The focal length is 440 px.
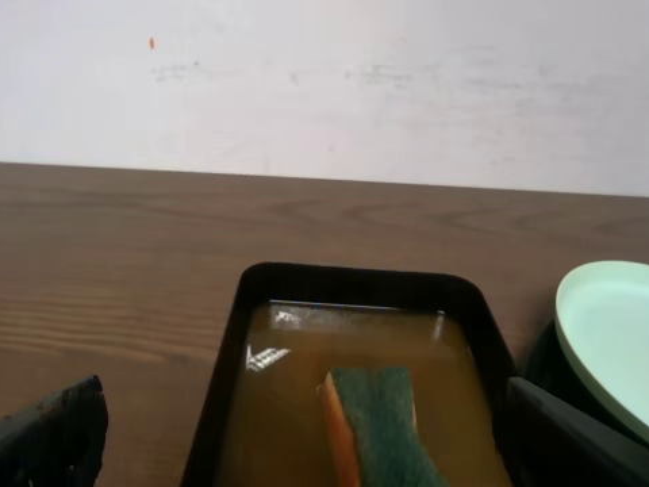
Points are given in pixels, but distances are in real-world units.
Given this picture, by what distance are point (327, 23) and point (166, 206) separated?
11.01 inches

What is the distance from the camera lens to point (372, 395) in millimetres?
261

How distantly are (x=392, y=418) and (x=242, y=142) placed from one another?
0.418 meters

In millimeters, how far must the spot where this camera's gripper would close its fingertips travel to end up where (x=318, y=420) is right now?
199

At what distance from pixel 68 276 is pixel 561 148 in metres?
0.606

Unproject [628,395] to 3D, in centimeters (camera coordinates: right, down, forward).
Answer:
(20.0, 10.1, 29.8)

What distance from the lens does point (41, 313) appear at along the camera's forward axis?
1.123 ft

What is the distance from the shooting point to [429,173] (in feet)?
1.991

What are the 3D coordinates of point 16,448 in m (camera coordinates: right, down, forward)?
(-0.048, 0.032, 0.065)

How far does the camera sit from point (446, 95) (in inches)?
21.64

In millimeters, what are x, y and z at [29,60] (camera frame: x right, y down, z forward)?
(-357, -221, 509)

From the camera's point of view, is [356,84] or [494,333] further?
[356,84]

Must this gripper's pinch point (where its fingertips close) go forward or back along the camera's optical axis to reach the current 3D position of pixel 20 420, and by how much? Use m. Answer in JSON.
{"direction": "back", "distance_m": 0.027}

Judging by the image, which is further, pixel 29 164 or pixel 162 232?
pixel 29 164

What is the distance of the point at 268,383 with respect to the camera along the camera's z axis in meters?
0.300

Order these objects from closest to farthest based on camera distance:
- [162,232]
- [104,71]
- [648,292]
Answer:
[648,292]
[162,232]
[104,71]

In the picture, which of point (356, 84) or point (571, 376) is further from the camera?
point (356, 84)

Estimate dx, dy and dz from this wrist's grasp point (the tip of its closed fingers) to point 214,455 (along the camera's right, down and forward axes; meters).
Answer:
(-0.058, 0.088, 0.153)

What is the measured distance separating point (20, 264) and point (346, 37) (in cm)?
41.7

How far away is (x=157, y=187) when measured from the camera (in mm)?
555

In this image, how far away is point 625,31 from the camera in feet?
1.686

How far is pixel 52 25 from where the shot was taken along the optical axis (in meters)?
0.486

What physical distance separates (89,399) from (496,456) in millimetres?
253

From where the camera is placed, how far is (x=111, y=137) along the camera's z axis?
0.562m

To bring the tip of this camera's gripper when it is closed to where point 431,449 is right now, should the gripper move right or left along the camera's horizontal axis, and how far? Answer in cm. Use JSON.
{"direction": "right", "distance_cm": 7.0}

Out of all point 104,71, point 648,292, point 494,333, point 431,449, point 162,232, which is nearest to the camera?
point 431,449

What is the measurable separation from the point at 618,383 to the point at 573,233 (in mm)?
264
